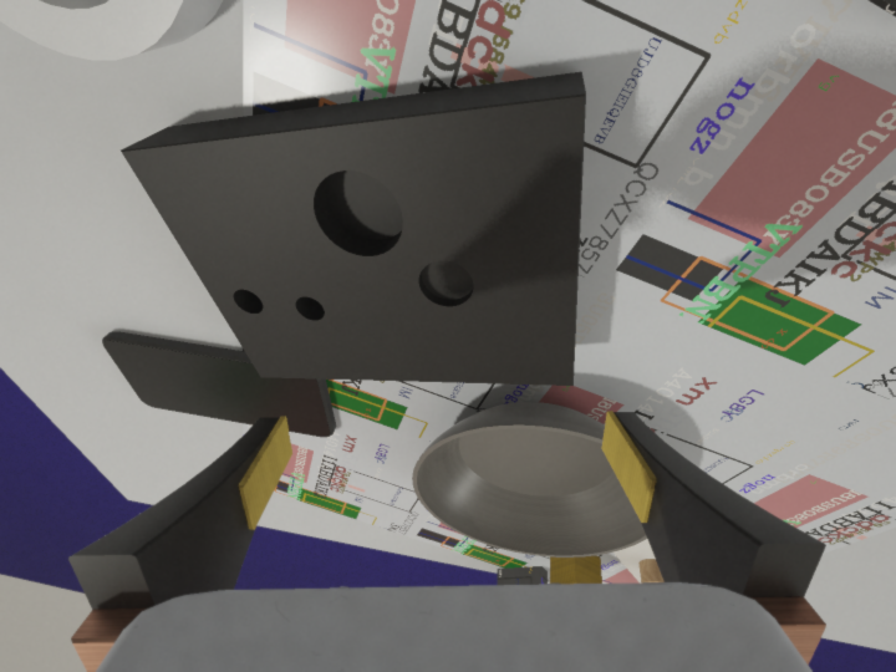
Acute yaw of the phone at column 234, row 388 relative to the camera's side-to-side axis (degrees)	2
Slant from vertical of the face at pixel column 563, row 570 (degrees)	0
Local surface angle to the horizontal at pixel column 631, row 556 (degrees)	0
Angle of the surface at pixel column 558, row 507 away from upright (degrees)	41
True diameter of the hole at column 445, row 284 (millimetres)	22
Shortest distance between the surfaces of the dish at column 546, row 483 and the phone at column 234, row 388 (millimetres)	68
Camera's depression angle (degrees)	47
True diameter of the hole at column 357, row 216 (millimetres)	34
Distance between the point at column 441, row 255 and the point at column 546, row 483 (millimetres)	205
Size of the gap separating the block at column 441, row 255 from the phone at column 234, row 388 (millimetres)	11
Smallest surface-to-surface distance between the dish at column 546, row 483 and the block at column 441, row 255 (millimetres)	23
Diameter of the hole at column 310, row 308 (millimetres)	14
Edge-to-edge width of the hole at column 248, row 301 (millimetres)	14
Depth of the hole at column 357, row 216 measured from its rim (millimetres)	13
